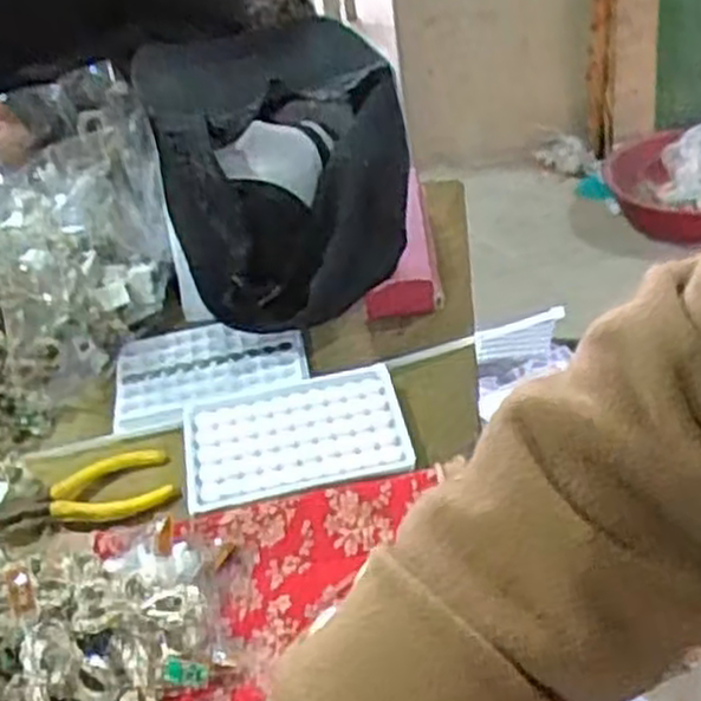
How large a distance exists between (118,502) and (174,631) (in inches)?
4.97

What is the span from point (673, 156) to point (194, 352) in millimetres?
1619

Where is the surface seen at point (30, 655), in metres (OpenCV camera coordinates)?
(-0.137, 0.130, 0.392)

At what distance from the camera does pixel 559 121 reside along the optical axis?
8.223ft

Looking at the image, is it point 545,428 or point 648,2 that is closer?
point 545,428

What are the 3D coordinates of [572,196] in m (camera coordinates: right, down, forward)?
(0.508, -0.348, 2.134)

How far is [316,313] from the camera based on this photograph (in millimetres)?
611

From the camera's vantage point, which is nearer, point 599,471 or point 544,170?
point 599,471

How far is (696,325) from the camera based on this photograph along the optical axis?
0.943ft

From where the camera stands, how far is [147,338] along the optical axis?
0.646 metres

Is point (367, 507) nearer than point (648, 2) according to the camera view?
Yes

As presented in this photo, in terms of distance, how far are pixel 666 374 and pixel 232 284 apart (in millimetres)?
365

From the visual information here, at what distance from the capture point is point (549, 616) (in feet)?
0.867

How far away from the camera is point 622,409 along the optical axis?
0.281 meters

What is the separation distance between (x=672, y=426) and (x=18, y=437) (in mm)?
452

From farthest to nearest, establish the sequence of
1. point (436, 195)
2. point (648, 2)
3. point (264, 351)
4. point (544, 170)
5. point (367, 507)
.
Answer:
point (544, 170), point (648, 2), point (436, 195), point (264, 351), point (367, 507)

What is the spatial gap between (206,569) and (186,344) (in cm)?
21.0

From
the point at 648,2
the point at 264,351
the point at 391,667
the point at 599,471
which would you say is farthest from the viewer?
the point at 648,2

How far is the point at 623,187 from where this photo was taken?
1.935 m

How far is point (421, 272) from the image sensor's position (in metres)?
0.631

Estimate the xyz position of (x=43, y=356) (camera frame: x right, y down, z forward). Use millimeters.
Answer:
(-196, 5, 602)

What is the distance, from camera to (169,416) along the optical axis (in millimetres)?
587

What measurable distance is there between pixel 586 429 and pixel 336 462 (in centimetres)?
25.7
